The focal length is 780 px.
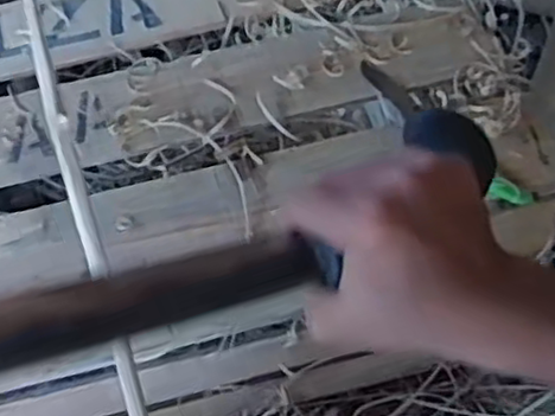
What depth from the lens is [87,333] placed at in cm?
32.8

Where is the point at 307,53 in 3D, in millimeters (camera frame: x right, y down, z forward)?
(24, -133, 692)

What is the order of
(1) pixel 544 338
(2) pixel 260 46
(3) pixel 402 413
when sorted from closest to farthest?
1. (1) pixel 544 338
2. (2) pixel 260 46
3. (3) pixel 402 413

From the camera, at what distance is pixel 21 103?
0.662m

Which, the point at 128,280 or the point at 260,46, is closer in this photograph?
the point at 128,280

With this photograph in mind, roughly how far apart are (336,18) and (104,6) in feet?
0.705

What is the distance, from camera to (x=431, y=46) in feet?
2.265

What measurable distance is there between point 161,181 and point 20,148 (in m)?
0.128

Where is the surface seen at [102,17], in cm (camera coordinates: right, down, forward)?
(-16.3, -17.8, 72.4)

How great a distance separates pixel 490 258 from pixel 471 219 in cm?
2.0

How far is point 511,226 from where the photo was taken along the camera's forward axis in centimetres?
65.6

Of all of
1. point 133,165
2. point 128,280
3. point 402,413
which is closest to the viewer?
point 128,280

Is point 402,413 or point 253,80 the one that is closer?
point 253,80

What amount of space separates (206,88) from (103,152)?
106 millimetres

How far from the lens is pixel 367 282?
1.171 feet

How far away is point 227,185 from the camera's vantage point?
619 mm

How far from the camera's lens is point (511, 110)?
641mm

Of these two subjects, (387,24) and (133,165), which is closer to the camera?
(133,165)

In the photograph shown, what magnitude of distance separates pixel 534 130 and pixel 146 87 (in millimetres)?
314

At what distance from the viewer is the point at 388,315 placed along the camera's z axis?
364 mm

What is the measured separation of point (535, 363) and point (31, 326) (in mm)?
223

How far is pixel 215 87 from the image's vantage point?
0.672 meters

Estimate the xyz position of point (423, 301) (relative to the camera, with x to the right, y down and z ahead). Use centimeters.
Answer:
(6.4, 4.2, 35.9)
